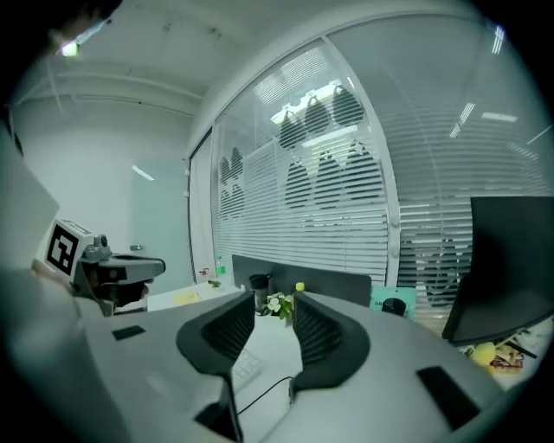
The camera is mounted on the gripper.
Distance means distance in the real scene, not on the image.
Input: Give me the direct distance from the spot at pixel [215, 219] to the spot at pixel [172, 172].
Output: Around 48.1 inches
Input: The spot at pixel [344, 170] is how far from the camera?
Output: Around 18.2 inches
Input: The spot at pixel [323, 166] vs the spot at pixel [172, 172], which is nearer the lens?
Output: The spot at pixel [323, 166]
